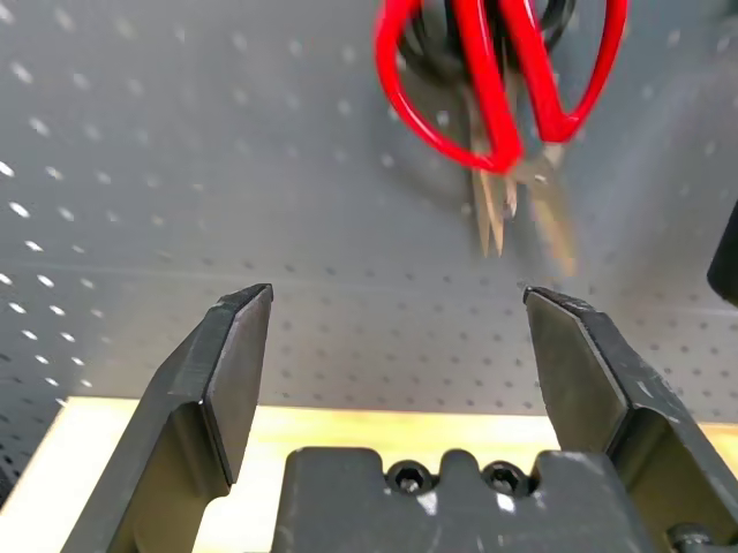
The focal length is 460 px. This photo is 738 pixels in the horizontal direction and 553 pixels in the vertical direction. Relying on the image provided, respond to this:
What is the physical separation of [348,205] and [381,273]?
50 millimetres

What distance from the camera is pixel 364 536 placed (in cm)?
5.6

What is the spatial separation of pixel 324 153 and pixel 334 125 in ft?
0.051

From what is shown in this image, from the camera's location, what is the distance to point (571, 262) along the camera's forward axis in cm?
28.0

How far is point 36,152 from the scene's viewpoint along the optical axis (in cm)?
22.2

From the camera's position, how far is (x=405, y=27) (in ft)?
0.557

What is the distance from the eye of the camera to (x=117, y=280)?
270mm

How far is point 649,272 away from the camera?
289mm

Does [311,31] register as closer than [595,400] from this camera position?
No

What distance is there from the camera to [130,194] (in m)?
0.237

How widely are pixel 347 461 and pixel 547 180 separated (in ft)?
0.719

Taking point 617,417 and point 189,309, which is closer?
point 617,417

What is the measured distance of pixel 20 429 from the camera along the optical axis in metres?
0.351

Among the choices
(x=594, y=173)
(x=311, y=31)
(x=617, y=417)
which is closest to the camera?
(x=617, y=417)

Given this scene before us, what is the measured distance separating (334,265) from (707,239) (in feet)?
0.753

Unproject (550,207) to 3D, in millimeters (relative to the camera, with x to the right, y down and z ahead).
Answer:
(104, -38, 255)

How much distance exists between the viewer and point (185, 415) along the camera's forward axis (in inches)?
2.94

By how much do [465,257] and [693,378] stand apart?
0.781 ft

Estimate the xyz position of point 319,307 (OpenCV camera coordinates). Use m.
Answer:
(-0.029, 0.020, 0.290)

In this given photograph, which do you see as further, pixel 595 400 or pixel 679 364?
pixel 679 364

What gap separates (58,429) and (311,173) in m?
0.264

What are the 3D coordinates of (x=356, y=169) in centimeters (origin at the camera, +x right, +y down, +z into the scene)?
(-0.5, -5.5, 23.6)

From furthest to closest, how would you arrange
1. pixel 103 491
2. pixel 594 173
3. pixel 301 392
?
pixel 301 392 > pixel 594 173 > pixel 103 491
